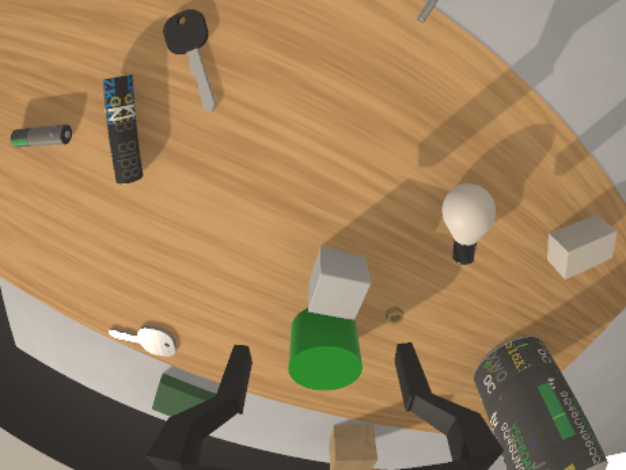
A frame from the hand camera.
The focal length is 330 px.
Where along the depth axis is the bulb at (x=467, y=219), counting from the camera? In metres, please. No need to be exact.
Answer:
0.13 m
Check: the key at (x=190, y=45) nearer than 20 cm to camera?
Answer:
yes
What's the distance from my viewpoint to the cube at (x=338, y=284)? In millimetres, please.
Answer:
150 mm
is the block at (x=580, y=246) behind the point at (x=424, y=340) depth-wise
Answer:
no
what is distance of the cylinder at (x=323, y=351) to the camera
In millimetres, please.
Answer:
161 mm
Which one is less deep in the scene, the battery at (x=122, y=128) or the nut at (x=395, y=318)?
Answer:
the battery
